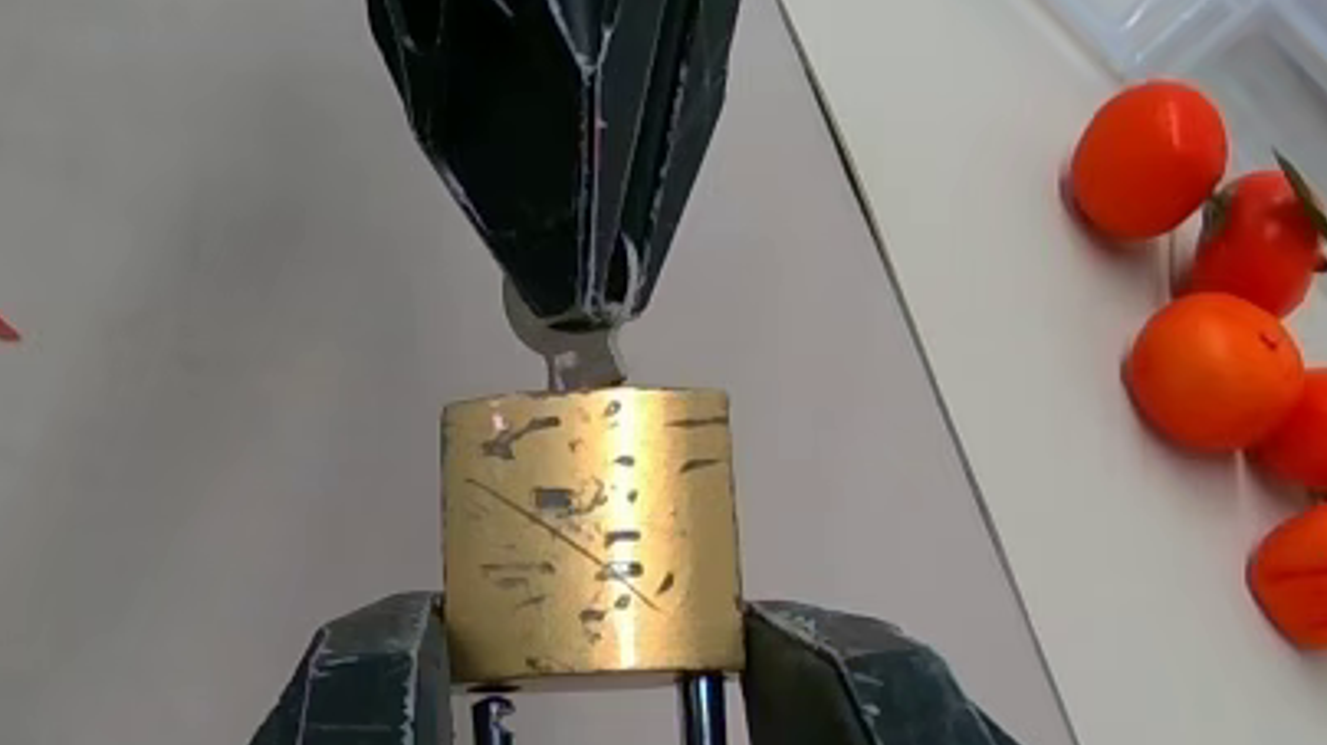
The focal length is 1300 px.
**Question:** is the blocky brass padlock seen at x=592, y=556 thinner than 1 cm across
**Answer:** No.

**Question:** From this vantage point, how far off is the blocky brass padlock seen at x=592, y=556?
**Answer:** I'd say 10.4 cm.

